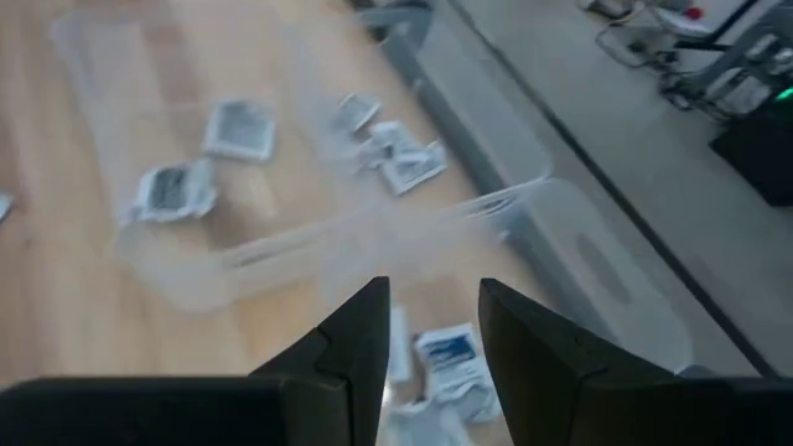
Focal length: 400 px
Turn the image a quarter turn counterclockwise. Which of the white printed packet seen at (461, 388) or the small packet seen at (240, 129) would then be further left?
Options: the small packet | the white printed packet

the small packet

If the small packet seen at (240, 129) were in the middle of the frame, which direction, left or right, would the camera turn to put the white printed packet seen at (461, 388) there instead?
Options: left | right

right

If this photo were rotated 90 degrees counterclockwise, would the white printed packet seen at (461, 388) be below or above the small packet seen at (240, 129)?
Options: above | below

above

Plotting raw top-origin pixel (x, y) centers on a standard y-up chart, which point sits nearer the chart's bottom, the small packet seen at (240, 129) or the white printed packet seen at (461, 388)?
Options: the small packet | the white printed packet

the small packet

